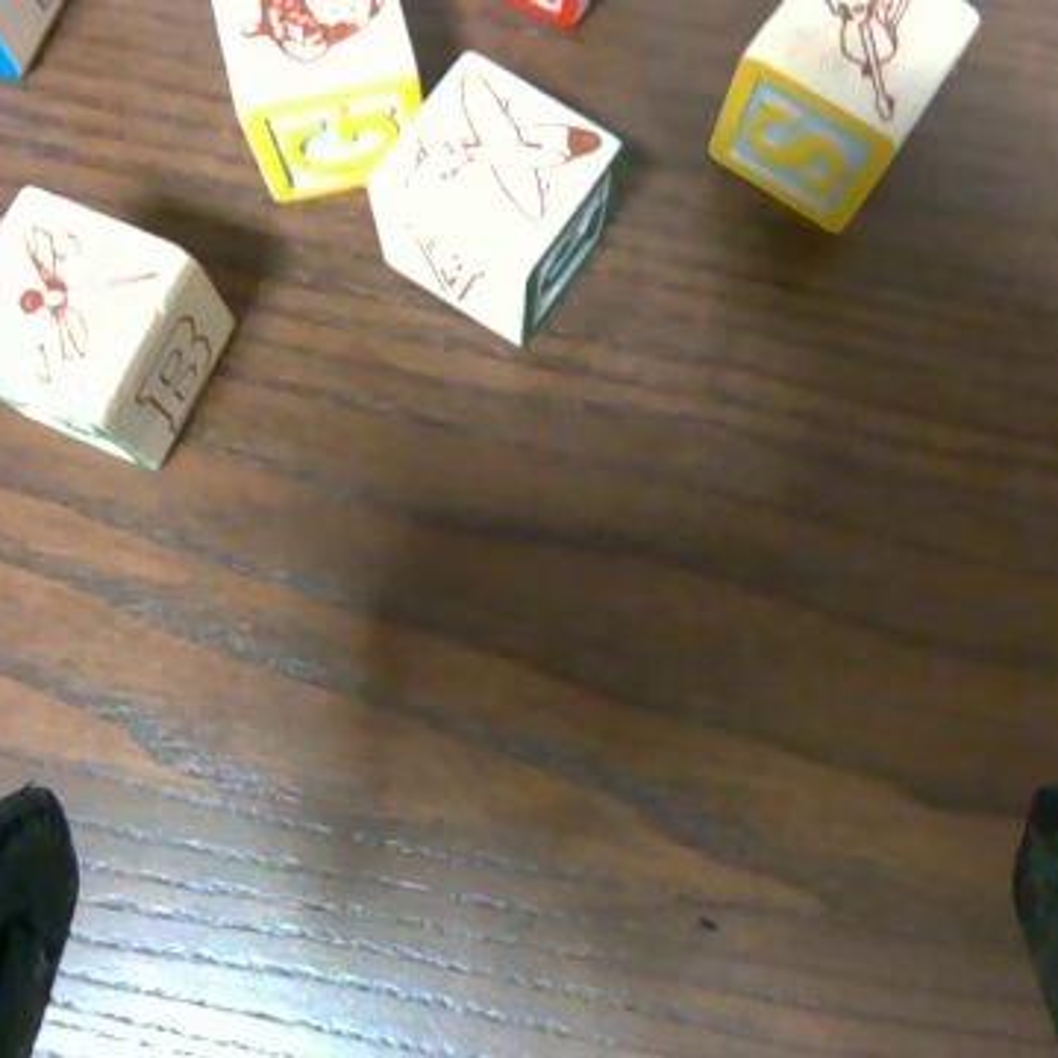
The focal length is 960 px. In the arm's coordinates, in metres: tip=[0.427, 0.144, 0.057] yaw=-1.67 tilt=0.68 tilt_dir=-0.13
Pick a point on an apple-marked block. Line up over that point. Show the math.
Apple-marked block: pixel (489, 186)
Spot straight below the gripper: (518, 834)
Error right in the picture ≈ -0.007 m
Error up in the picture ≈ 0.098 m
Picture right, in the arm's axes = (cos(yaw), sin(yaw)) = (cos(-1.67), sin(-1.67)) = (-0.099, -0.995)
Picture up, in the arm's axes = (-sin(yaw), cos(yaw)) = (0.995, -0.099)
Move = error right × picture right + error up × picture up = -0.007 × (-0.099, -0.995) + 0.098 × (0.995, -0.099) = (0.098, -0.003) m
Goal = tip + move = (0.427, 0.144) + (0.098, -0.003) = (0.525, 0.141) m
Length of the move = √(0.098² + (-0.003)²) = 0.098 m
Lined up already (within 0.02 m)? 0.098 ≥ 0.02, so no
